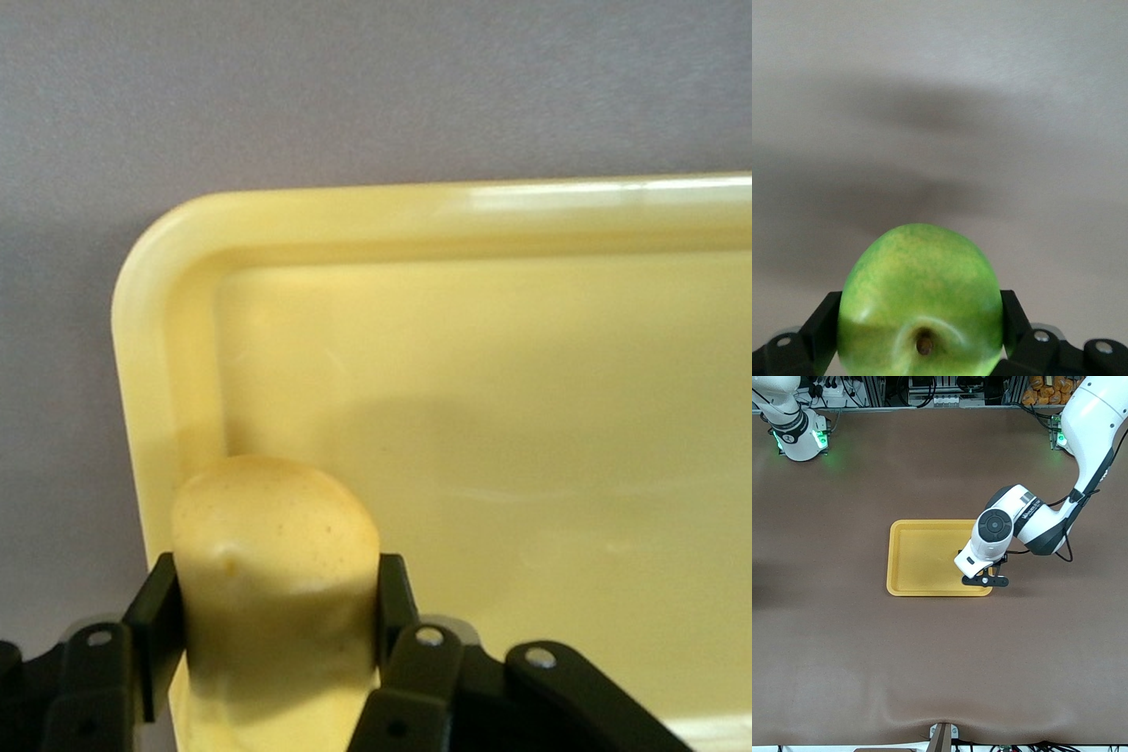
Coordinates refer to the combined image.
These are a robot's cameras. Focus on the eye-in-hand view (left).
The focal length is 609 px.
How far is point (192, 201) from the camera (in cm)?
16.9
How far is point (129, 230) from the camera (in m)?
0.19
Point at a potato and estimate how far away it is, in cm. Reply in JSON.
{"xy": [276, 588], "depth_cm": 11.8}
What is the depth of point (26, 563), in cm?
22.5
